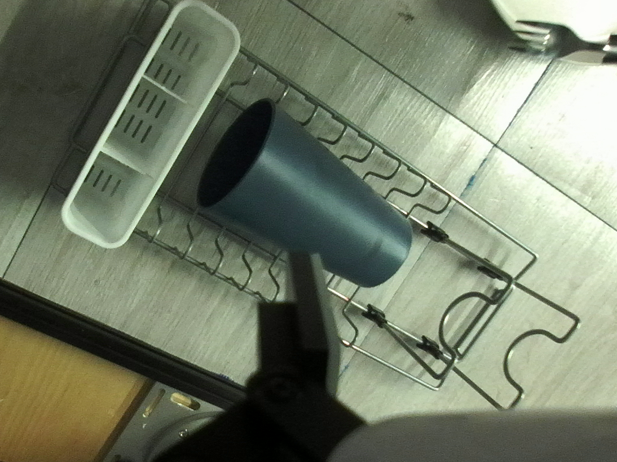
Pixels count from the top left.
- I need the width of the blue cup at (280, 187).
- About 7.2cm, judging by the image.
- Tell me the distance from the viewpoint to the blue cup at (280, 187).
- Maybe 39.6cm.
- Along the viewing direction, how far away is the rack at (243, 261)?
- About 51.2cm from the camera.
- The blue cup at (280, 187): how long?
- I make the blue cup at (280, 187) about 16.0cm.
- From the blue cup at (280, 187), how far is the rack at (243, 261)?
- Around 12.6cm, point to point.
